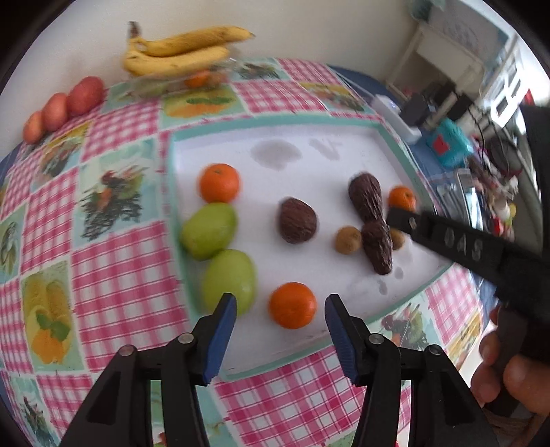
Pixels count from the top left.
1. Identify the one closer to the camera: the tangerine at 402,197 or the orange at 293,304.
the orange
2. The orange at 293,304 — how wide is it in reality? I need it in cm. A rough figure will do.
3 cm
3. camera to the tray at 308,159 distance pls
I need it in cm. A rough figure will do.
23 cm
